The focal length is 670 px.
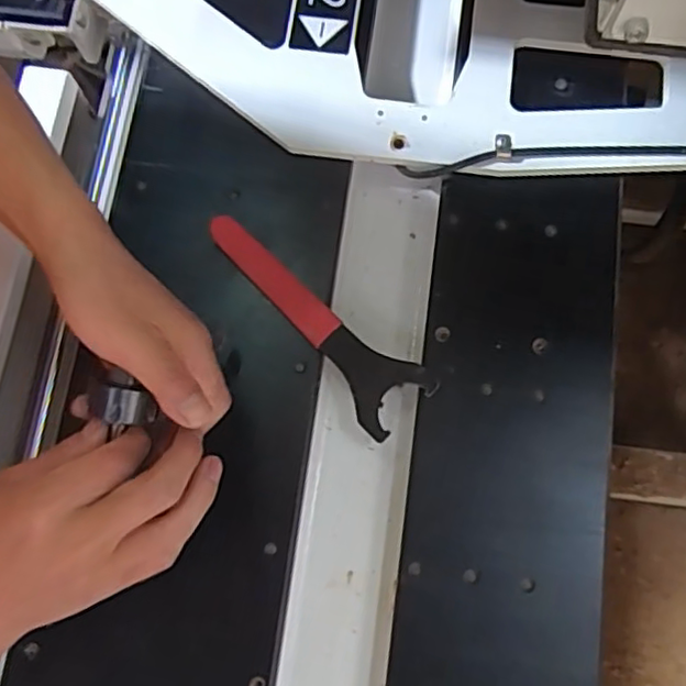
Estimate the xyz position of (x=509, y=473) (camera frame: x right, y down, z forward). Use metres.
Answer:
(0.119, 0.094, 0.476)

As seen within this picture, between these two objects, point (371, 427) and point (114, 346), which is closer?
point (114, 346)

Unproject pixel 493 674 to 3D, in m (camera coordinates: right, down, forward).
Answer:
(0.100, 0.222, 0.441)

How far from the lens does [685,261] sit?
1.417 metres

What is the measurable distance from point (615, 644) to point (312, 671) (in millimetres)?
1101

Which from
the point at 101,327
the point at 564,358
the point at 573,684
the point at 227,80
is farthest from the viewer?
the point at 227,80

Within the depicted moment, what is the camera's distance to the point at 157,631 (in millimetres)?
466

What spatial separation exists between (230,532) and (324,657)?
0.361 feet

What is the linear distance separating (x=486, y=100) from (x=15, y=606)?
47.9 cm

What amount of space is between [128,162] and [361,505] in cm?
33.1

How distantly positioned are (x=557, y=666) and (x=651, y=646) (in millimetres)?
1051

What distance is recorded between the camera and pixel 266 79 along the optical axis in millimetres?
559

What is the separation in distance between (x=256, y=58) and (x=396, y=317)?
246 mm

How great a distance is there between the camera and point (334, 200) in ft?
1.773

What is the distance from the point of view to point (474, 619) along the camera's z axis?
44.9 cm

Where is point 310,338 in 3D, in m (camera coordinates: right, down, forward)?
(-0.024, -0.004, 0.500)

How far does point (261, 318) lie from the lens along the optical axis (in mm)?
512

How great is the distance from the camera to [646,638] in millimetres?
1304

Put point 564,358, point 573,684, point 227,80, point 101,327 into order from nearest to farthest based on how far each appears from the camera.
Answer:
1. point 101,327
2. point 573,684
3. point 564,358
4. point 227,80

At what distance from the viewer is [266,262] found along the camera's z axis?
0.514 meters

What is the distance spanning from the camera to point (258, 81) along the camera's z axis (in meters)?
0.559

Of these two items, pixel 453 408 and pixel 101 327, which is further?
pixel 453 408

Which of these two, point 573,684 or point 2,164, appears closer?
point 2,164
